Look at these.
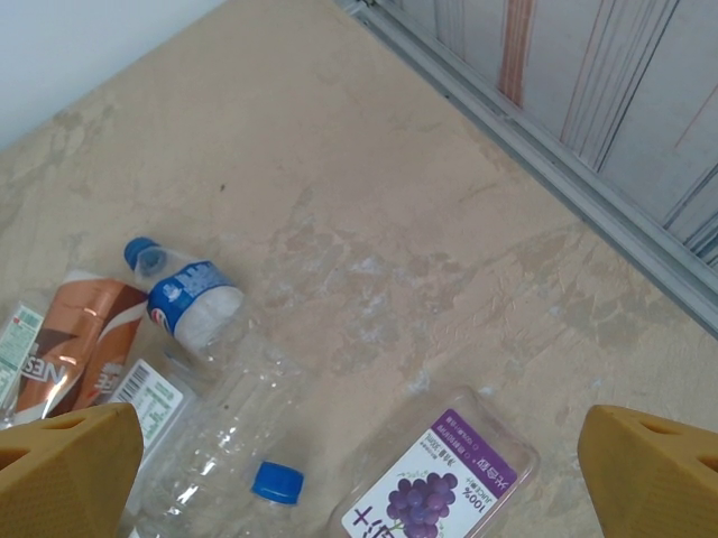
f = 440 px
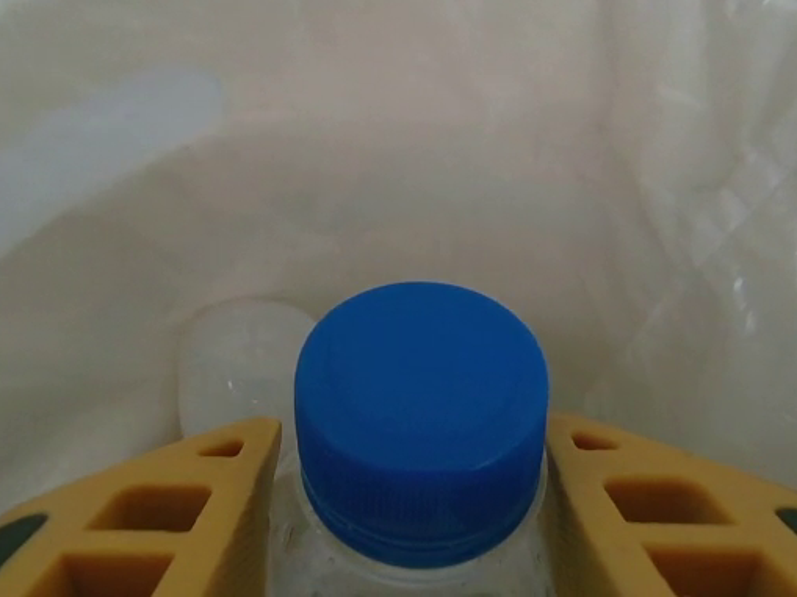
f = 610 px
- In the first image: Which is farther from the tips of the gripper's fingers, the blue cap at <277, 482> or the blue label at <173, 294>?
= blue label
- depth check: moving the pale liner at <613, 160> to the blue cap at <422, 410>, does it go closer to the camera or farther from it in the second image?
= closer
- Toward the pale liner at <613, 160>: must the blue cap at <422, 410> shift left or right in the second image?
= right
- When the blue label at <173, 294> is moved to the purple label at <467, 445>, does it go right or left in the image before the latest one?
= right
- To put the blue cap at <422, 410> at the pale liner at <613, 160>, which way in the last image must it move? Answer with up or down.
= up
